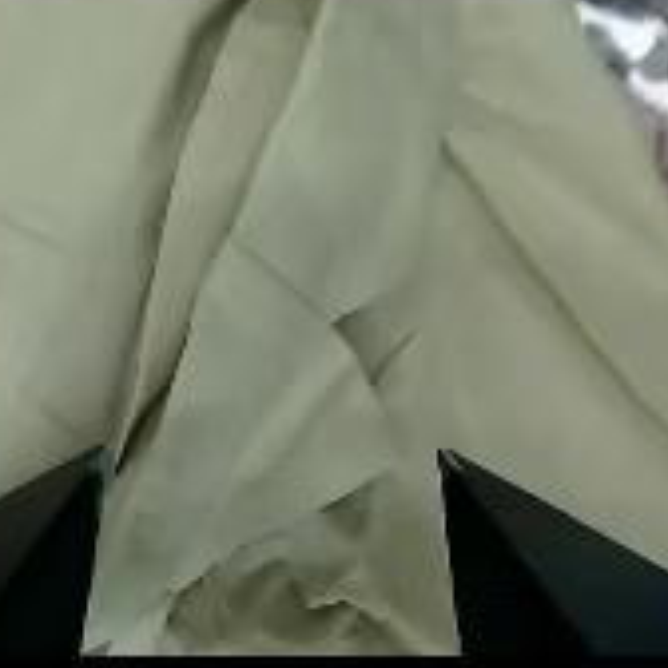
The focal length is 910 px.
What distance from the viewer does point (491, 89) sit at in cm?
24.1

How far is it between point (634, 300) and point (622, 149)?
4.1cm

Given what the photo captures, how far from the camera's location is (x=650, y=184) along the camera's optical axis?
24.3 cm

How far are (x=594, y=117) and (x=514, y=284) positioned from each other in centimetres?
4.7

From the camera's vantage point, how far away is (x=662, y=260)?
0.25 metres

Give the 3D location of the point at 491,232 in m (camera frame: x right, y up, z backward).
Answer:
(0.042, 0.027, -0.251)

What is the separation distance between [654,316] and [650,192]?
0.03 m

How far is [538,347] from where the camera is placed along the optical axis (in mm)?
260

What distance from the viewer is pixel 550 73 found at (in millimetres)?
238

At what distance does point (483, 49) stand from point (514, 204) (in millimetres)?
40

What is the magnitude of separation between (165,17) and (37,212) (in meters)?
0.07

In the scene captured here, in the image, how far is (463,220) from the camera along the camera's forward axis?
25.1cm

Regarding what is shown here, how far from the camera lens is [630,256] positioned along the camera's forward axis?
0.820 feet

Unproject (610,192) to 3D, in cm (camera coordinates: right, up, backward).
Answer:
(7.2, 3.7, -24.6)

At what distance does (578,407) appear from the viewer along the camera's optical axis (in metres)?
0.27

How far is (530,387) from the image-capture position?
263 mm

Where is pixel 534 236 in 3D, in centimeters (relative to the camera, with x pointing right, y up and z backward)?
(5.3, 2.6, -25.0)
